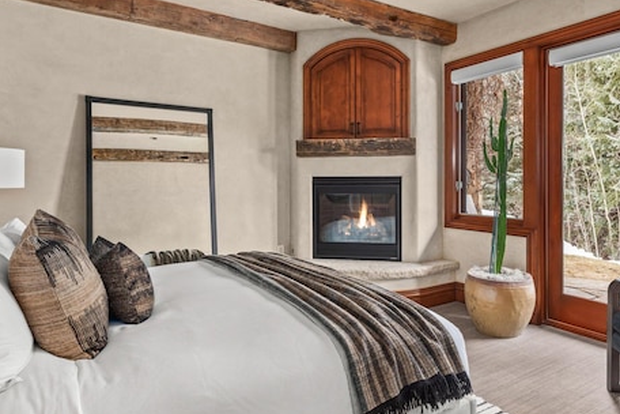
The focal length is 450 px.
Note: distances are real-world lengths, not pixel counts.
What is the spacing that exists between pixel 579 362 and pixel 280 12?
344cm

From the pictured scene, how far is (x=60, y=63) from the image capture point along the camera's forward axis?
3521 millimetres

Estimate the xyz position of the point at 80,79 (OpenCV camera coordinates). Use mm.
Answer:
(-1766, -993, 3599)

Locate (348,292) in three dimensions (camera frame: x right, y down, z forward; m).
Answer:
(0.16, 0.34, 1.86)

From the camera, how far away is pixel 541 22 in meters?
3.22

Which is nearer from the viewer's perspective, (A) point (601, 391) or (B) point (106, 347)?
(B) point (106, 347)

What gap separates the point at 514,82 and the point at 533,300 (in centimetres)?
176

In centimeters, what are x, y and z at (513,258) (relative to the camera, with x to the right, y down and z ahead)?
(165, 41, 358)

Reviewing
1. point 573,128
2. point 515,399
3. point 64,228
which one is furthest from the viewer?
point 573,128

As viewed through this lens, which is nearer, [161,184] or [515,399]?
[515,399]

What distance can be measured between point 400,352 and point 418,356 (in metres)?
0.09

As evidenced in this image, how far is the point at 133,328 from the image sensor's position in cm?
158

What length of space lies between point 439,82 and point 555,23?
1.18m

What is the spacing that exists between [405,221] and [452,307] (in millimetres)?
863

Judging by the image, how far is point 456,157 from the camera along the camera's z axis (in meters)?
4.10

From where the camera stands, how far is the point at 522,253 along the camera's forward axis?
11.5ft

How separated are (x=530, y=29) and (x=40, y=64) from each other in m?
3.72

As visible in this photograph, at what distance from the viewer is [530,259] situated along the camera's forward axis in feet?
11.3

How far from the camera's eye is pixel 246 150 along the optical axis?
14.0 feet

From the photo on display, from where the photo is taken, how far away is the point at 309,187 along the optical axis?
14.2 ft

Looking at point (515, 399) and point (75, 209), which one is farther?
point (75, 209)

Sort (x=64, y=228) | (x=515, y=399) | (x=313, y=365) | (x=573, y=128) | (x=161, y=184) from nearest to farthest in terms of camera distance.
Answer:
(x=313, y=365) < (x=64, y=228) < (x=515, y=399) < (x=573, y=128) < (x=161, y=184)

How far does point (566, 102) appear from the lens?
3211 millimetres
